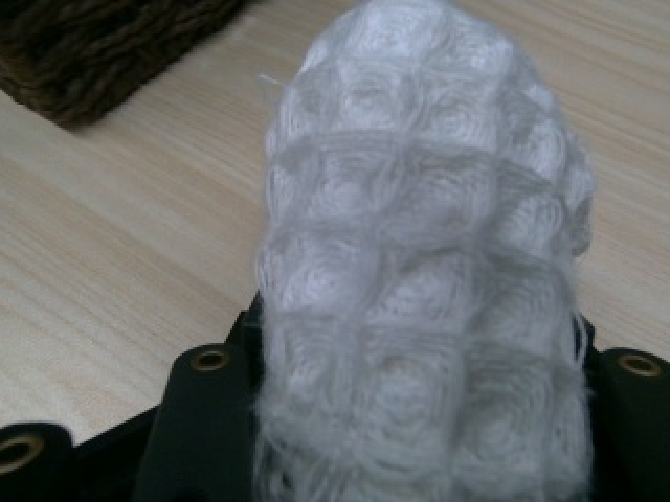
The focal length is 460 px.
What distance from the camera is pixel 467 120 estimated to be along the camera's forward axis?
71 mm

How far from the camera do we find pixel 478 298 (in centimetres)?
6.2

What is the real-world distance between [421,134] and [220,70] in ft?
0.38

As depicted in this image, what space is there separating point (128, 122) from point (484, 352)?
138 millimetres

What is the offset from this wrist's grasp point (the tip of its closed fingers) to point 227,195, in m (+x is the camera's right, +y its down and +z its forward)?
(-0.045, -0.023, 0.027)

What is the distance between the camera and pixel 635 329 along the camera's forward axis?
12.1cm

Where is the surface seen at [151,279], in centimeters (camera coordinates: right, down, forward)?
(-5.0, 0.8, 12.7)

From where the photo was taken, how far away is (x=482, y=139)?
0.07m

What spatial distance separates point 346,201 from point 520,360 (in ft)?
0.11

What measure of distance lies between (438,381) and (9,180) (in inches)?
5.70

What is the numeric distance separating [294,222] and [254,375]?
25 millimetres

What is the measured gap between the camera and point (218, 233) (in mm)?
133

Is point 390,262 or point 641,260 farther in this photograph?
point 641,260

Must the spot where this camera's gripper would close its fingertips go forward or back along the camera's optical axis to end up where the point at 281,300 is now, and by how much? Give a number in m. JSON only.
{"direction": "back", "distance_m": 0.043}

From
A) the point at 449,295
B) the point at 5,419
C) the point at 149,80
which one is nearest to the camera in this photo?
the point at 449,295

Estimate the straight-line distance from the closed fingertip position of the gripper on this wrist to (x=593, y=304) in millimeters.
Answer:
61

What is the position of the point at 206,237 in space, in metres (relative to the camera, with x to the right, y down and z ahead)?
(-0.037, -0.004, 0.133)

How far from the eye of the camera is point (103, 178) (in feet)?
0.46

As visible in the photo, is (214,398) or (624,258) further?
(624,258)

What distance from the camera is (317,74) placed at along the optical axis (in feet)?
0.26

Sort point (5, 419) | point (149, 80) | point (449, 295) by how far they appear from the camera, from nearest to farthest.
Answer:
point (449, 295) → point (5, 419) → point (149, 80)

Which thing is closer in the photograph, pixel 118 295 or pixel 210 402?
pixel 210 402

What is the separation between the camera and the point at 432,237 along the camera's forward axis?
0.212ft

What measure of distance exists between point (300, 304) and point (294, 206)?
1.6 cm

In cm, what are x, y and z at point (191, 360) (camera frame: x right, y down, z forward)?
(-2.3, 1.7, 7.2)

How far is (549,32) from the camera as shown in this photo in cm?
17.0

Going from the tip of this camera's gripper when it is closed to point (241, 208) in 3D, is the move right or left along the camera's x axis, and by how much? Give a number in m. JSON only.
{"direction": "left", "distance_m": 0.040}
